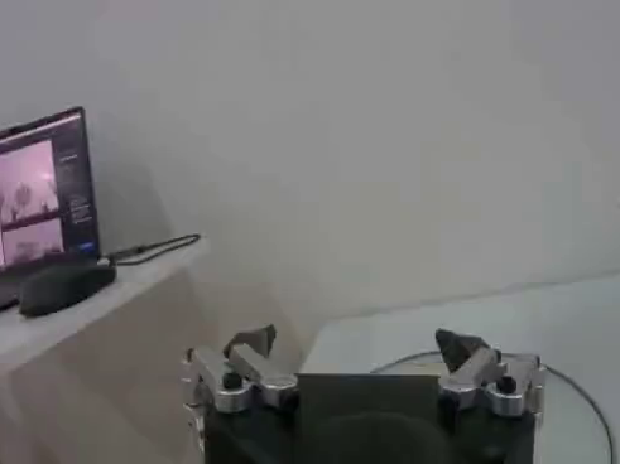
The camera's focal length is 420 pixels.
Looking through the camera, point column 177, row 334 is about 0.875 meters away.
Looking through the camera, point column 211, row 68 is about 0.716 meters away.
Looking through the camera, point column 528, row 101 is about 0.595 meters away.
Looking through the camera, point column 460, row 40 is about 0.601 meters away.
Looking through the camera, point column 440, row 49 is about 0.612 meters away.
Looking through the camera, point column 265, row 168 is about 0.732 meters away.
